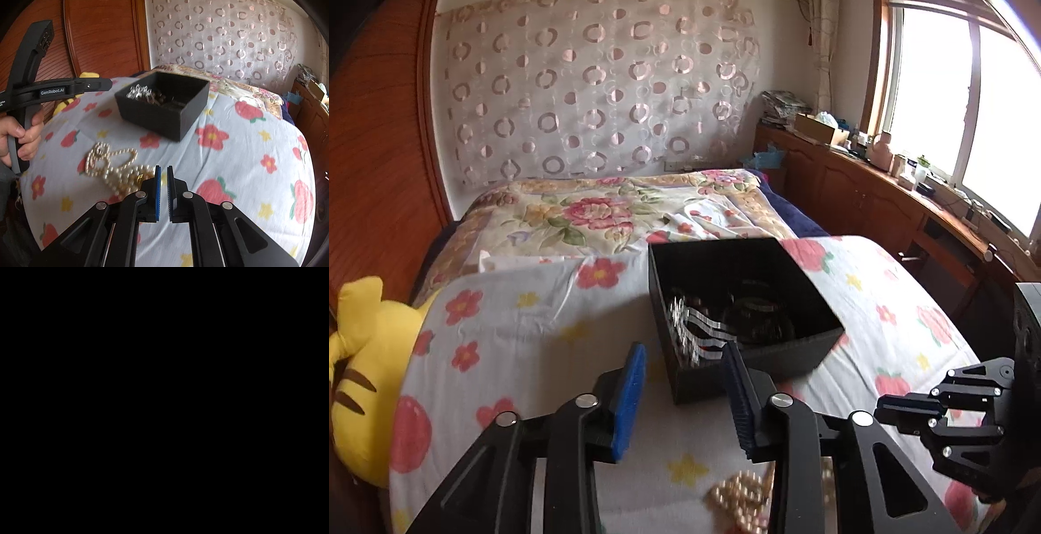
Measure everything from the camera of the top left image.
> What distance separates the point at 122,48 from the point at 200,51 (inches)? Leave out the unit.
49.4
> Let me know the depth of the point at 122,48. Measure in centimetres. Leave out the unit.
89.8
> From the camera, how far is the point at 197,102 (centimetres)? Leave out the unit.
18.3
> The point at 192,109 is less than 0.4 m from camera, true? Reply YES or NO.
YES.
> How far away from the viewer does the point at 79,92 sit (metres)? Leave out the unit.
0.118
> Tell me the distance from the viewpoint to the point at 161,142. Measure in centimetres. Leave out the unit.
19.0
